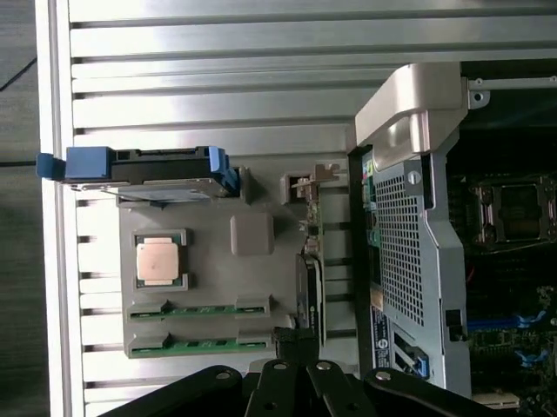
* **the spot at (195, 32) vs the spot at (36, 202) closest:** the spot at (195, 32)
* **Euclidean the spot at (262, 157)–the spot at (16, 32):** 1408 mm
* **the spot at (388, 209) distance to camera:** 299 mm
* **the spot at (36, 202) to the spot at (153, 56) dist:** 1109 mm
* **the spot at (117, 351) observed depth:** 371 mm
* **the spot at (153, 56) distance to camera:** 382 mm
